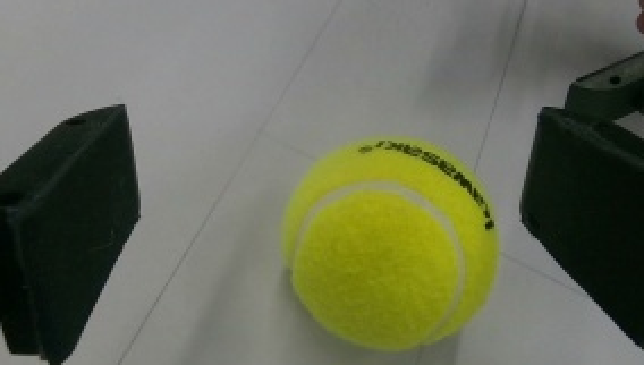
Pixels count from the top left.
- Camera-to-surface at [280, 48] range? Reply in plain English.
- The image puts the surface at [280, 48] at a depth of 23.5 cm.
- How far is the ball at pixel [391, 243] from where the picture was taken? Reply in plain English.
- The estimated depth of the ball at pixel [391, 243] from the camera is 13.1 cm.
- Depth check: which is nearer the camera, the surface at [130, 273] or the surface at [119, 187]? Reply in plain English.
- Measured from the camera, the closer of the surface at [130, 273] and the surface at [119, 187] is the surface at [119, 187].
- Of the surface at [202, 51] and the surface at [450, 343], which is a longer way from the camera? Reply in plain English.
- Comparing the surface at [450, 343] and the surface at [202, 51], the more distant object is the surface at [202, 51].
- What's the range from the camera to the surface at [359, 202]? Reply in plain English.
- The image puts the surface at [359, 202] at a depth of 13.5 cm.
